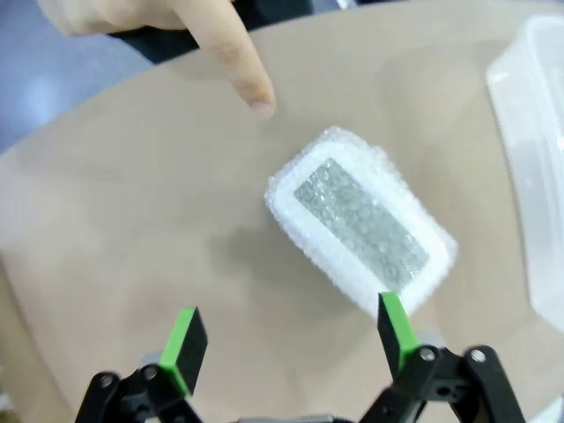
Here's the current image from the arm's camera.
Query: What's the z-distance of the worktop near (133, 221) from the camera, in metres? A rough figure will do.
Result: I'd estimate 0.28 metres.
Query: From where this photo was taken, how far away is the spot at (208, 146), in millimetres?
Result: That's 278 millimetres.
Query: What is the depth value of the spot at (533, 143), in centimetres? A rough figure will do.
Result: Maybe 23 centimetres.
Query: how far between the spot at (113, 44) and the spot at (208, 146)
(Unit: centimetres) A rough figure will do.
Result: Best guess: 129 centimetres.
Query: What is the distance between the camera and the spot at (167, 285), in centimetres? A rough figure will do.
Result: About 28 centimetres.
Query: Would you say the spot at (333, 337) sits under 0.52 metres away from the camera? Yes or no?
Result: yes
